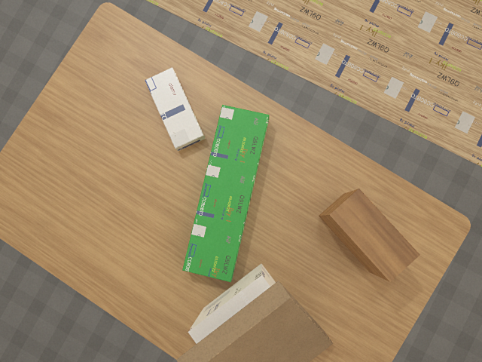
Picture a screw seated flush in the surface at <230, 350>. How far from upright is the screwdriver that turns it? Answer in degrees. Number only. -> 55
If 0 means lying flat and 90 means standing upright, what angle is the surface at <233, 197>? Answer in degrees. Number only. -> 0
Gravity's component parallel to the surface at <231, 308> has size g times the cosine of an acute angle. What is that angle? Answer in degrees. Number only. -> 90
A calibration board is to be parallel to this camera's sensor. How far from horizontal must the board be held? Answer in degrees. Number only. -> 6
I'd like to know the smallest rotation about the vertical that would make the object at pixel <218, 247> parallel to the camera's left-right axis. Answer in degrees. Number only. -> 77
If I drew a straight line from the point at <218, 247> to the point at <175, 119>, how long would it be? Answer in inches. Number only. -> 6.5
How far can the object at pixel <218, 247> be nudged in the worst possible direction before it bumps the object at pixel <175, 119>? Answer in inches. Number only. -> 0.6
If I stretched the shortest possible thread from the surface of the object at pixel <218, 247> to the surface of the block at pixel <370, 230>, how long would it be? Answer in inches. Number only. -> 3.4
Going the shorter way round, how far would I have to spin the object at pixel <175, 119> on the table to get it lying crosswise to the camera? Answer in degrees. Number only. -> 65
